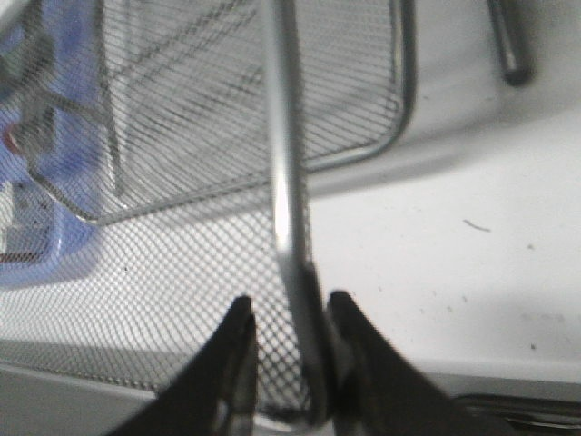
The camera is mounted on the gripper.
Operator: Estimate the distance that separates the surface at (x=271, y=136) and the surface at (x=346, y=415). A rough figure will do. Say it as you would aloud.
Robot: Two inches
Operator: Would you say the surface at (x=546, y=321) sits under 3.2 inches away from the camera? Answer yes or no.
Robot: No
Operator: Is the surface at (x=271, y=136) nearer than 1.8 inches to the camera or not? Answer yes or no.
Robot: No
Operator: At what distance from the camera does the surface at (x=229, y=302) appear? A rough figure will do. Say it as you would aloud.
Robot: Eleven inches
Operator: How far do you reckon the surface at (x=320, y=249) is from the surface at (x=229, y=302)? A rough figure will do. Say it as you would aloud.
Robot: Three inches
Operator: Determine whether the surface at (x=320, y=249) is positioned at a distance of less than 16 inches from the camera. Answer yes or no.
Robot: Yes
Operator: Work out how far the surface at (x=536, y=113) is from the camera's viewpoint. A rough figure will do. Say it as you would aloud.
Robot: Seven inches
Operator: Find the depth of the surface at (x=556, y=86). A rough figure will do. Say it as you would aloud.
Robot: Seven inches
